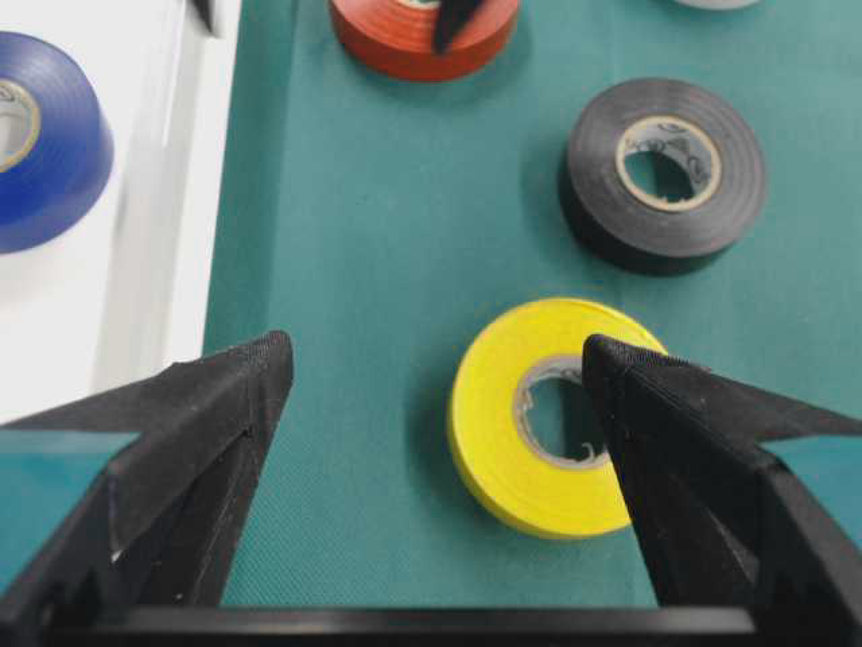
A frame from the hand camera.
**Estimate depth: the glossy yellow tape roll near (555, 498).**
roughly 9.9 inches

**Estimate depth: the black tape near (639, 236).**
roughly 11.2 inches

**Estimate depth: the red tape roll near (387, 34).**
roughly 12.0 inches

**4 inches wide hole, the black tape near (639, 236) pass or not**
yes

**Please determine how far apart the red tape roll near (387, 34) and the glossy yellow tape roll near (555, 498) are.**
roughly 6.7 inches

